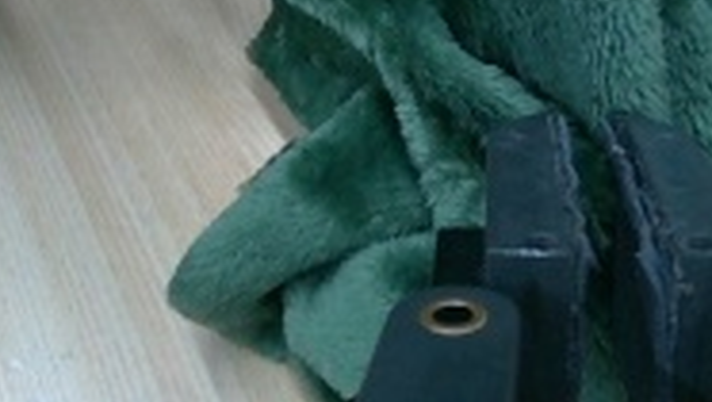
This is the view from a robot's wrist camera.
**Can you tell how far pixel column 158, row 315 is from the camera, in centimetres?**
Pixel column 158, row 315 has a depth from the camera of 18.8 cm.

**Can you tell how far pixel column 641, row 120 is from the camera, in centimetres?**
Pixel column 641, row 120 has a depth from the camera of 9.4 cm.

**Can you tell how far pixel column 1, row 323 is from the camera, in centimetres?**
Pixel column 1, row 323 has a depth from the camera of 19.9 cm.

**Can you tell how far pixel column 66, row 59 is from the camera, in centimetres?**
Pixel column 66, row 59 has a depth from the camera of 23.4 cm.

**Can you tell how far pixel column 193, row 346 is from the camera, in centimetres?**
Pixel column 193, row 346 has a depth from the camera of 18.2 cm.

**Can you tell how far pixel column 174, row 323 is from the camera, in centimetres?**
Pixel column 174, row 323 has a depth from the camera of 18.6 cm.

